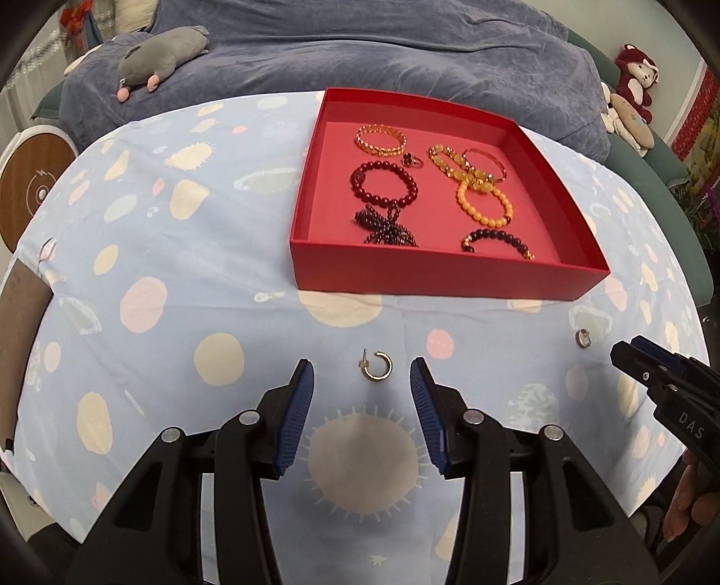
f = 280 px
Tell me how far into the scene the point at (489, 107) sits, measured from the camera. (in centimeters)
67.8
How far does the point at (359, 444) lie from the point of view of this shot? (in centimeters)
13.6
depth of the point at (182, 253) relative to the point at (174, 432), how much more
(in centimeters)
11.7
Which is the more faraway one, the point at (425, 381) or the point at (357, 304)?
point at (357, 304)
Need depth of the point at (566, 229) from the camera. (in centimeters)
20.7
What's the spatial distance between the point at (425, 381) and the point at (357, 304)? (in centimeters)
8.3
